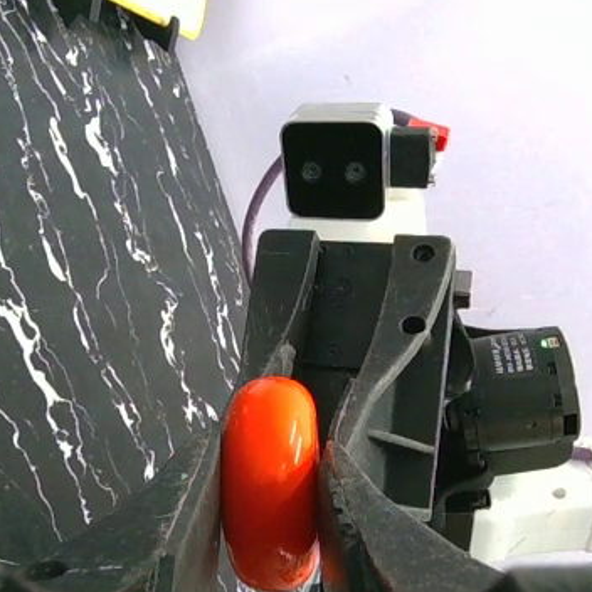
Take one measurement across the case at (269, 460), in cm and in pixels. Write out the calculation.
True size ~ 4.6 cm
Edge pixels: (269, 377), (269, 591)
Size in the image = 591 - 377 = 214 px
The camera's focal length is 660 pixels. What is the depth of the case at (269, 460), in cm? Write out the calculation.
Distance = focal length * true size / size in the image = 660 * 4.6 / 214 = 14.2 cm
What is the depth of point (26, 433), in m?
0.320
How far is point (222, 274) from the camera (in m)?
0.630
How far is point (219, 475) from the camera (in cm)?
13.3
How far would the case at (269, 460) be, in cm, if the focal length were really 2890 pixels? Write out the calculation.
Distance = focal length * true size / size in the image = 2890 * 4.6 / 214 = 62.1 cm
